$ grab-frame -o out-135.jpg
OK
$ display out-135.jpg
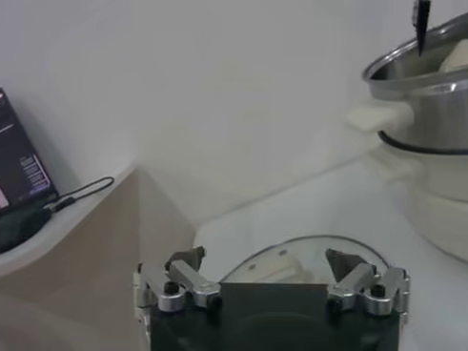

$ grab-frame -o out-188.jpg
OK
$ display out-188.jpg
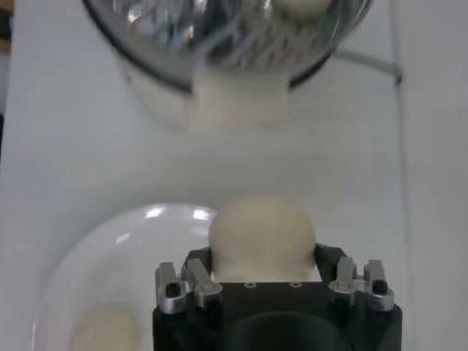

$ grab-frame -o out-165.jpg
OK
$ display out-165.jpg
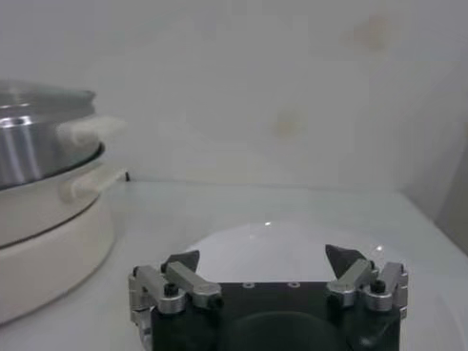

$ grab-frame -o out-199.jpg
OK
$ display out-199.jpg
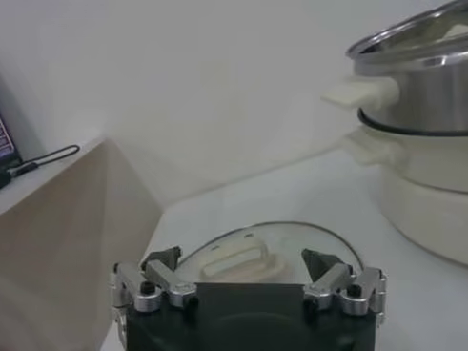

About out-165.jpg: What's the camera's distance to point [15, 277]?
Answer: The camera sees point [15, 277] at a depth of 32.6 cm.
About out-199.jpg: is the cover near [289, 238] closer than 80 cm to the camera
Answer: Yes.
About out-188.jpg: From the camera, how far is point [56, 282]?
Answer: By my estimate, point [56, 282] is 38.6 cm from the camera.
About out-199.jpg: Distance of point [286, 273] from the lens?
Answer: From the lens, point [286, 273] is about 38.8 cm away.
